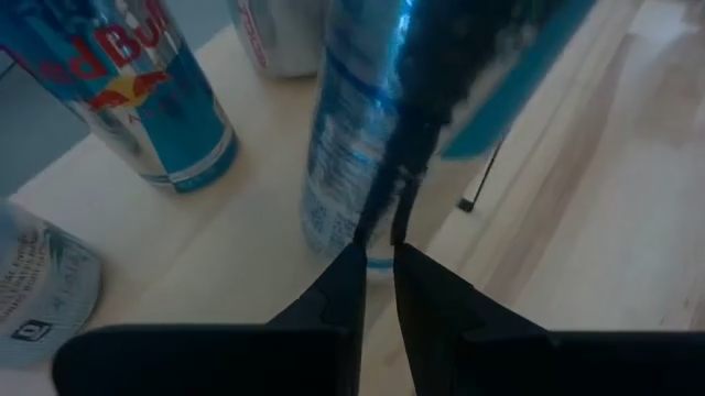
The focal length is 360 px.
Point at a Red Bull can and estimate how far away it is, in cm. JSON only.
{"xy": [101, 48], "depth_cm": 11.1}
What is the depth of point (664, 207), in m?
0.311
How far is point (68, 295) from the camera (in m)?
0.140
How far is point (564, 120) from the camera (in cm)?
36.8
